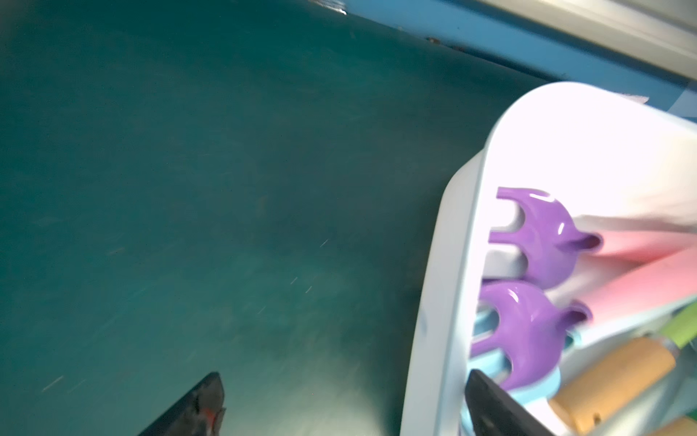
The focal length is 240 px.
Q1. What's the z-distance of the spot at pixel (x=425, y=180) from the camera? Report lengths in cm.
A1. 17.6 centimeters.

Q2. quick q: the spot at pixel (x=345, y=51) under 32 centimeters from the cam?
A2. Yes.

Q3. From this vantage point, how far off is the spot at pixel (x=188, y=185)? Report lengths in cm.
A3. 15.4 centimeters.

